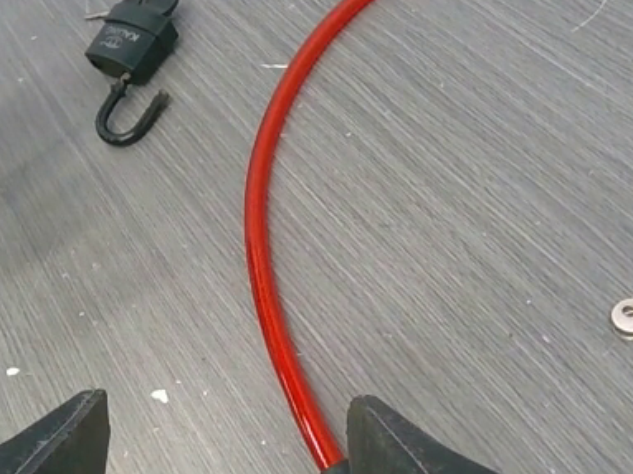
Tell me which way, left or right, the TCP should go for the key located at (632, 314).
right

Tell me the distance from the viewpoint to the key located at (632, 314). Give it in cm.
30.7 centimetres

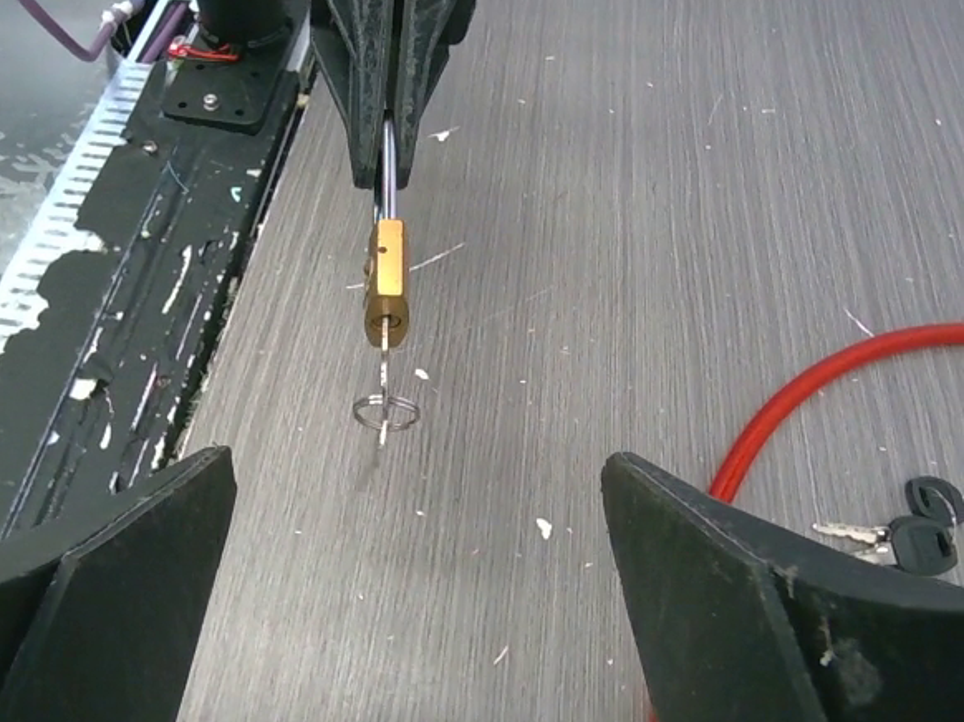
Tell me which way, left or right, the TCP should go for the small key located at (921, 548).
right

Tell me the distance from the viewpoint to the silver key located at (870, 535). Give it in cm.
33.1 centimetres

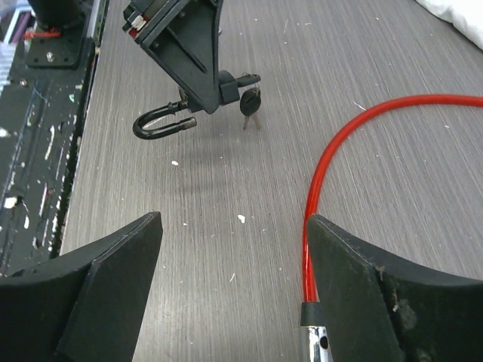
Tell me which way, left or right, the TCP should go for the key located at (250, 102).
right

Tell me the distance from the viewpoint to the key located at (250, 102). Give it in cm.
29.3 centimetres

